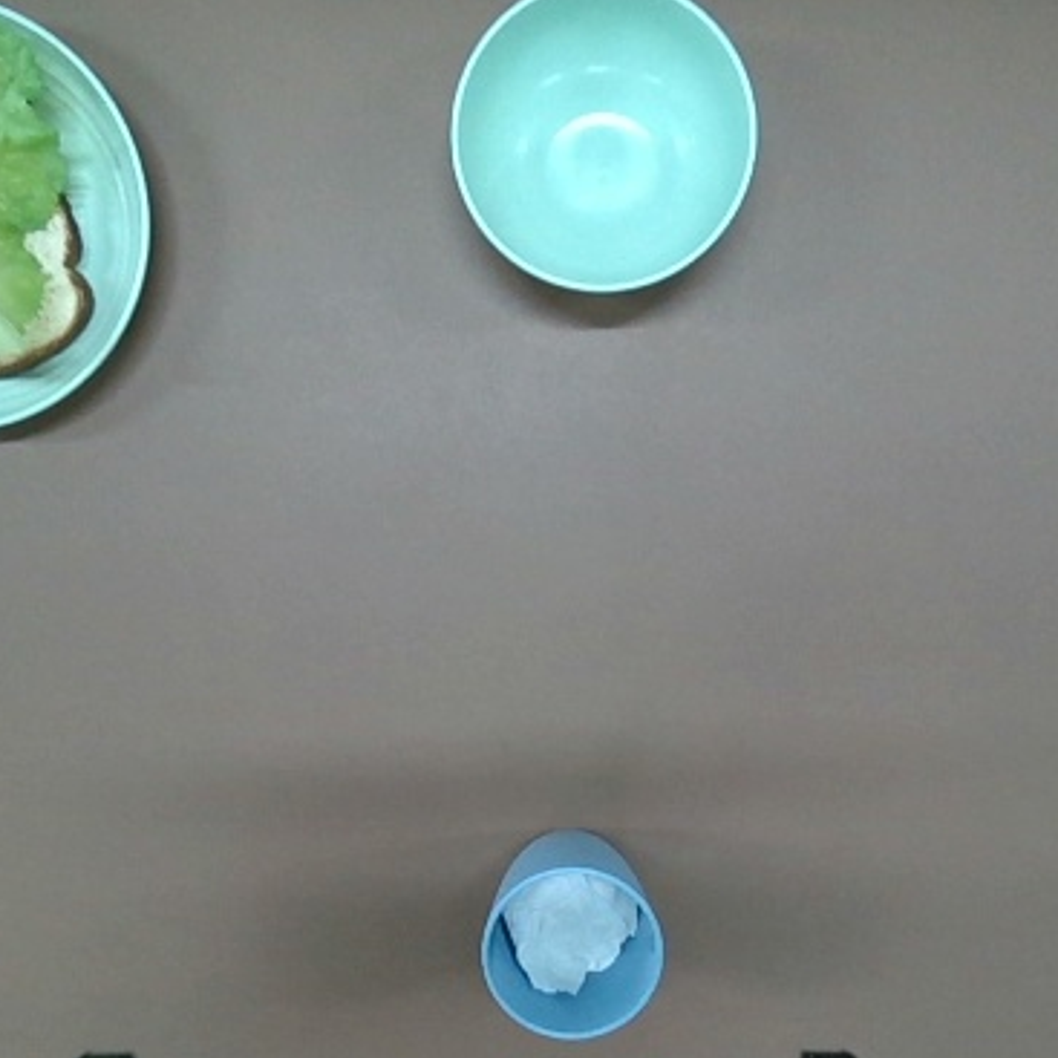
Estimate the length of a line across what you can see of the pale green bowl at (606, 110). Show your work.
True span ≈ 13.7 cm
Edge pixels: (454, 132), (756, 132)
Span in the image = 756 - 454 = 302 px
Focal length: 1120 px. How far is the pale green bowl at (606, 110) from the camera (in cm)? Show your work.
Distance from the camera = focal length * true span / span in the image = 1120 * 13.7 / 302 = 50.8 cm
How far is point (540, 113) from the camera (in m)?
0.530
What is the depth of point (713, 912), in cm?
59.9
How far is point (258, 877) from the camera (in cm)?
59.3
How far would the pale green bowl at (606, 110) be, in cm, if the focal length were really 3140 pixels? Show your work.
Distance from the camera = focal length * true span / span in the image = 3140 * 13.7 / 302 = 142.4 cm
